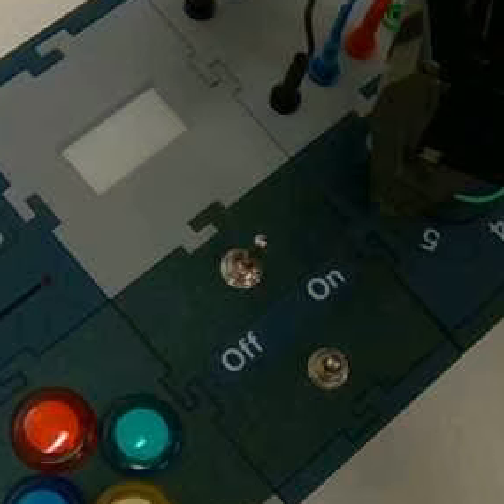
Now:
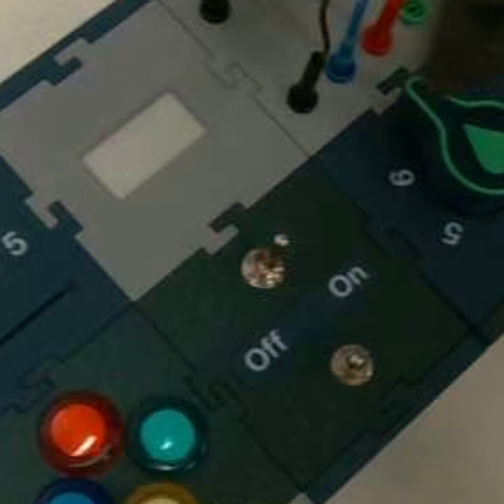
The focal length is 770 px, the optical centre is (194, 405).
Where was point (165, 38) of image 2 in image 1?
[148, 33]
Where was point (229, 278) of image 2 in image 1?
[206, 277]
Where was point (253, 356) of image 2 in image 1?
[230, 356]
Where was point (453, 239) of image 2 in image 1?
[431, 245]
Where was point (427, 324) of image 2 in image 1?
[403, 329]
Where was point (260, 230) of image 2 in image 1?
[240, 230]
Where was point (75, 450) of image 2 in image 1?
[47, 446]
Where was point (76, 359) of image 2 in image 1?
[51, 355]
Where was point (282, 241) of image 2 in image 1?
[261, 242]
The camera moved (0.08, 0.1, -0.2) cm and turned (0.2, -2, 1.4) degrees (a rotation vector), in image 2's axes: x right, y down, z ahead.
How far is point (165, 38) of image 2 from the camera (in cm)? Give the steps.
In image 1: (148, 33)
Lens distortion: small
With the camera's turn undone = (148, 33) rotated by (-0.2, 2, -1.4) degrees = (166, 38)
Disparity in x = 166 - 165 = 1 px, too small to triangulate
Depth ≈ 32.8 cm
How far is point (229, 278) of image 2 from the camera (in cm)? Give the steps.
In image 1: (206, 277)
Lens distortion: small
With the camera's turn undone = (206, 277) rotated by (-0.2, 2, -1.4) degrees = (230, 279)
Disparity in x = 230 - 229 = 1 px, too small to triangulate
Depth ≈ 31.2 cm
